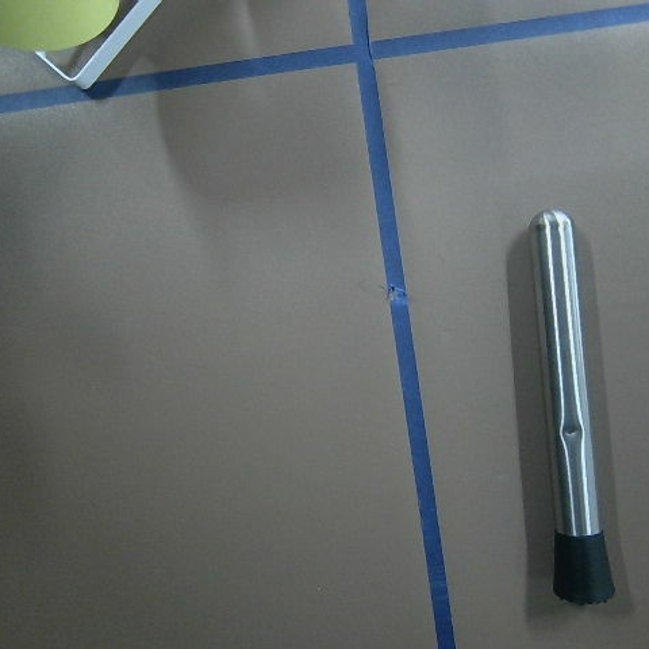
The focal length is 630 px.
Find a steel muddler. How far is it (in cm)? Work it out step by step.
Location: (569, 407)
Opposite edges: (561, 212), (585, 604)
Span in pixels = √((585 − 561)² + (604 − 212)²) = 393 px
Physical span ≈ 20.7 cm
Depth = focal length × physical span / span in pixels = 630 × 20.7 / 393 = 33.2 cm
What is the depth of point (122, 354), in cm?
34.9
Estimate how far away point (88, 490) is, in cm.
35.1
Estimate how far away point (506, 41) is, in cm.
34.6
